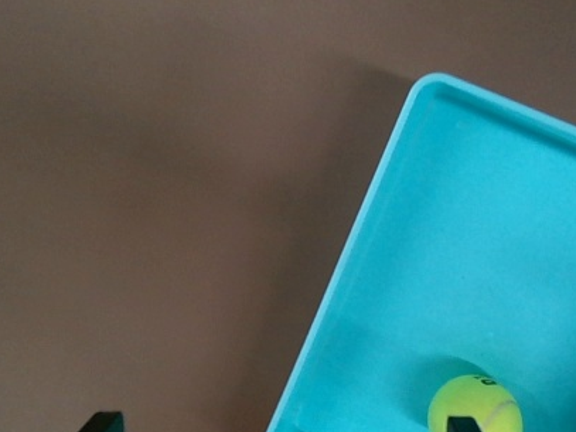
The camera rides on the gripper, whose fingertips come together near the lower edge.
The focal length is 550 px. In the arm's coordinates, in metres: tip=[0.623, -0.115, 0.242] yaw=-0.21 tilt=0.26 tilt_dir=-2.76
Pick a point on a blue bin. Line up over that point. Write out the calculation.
Blue bin: at (525, 248)
Spot straight below the gripper: (379, 227)
Error right in the picture ≈ 0.101 m
Error up in the picture ≈ -0.010 m
Picture right, in the arm's axes = (cos(yaw), sin(yaw)) = (cos(-0.21), sin(-0.21)) = (0.978, -0.208)
Picture up, in the arm's axes = (-sin(yaw), cos(yaw)) = (0.208, 0.978)
Move = error right × picture right + error up × picture up = 0.101 × (0.978, -0.208) + (-0.010) × (0.208, 0.978) = (0.097, -0.031) m
Goal = tip + move = (0.623, -0.115) + (0.097, -0.031) = (0.720, -0.146) m
Length of the move = √(0.097² + (-0.031)²) = 0.102 m
Lined up before moving (within 0.02 m)? 0.102 ≥ 0.02, so no
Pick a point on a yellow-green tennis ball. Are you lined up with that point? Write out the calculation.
Yellow-green tennis ball: at (479, 397)
Spot straight below the gripper: (379, 227)
Error right in the picture ≈ 0.073 m
Error up in the picture ≈ -0.105 m
Picture right, in the arm's axes = (cos(yaw), sin(yaw)) = (cos(-0.21), sin(-0.21)) = (0.978, -0.208)
Picture up, in the arm's axes = (-sin(yaw), cos(yaw)) = (0.208, 0.978)
Move = error right × picture right + error up × picture up = 0.073 × (0.978, -0.208) + (-0.105) × (0.208, 0.978) = (0.050, -0.118) m
Goal = tip + move = (0.623, -0.115) + (0.050, -0.118) = (0.673, -0.233) m
Length of the move = √(0.050² + (-0.118)²) = 0.128 m
Lined up (within 0.02 m)? 0.128 ≥ 0.02, so no
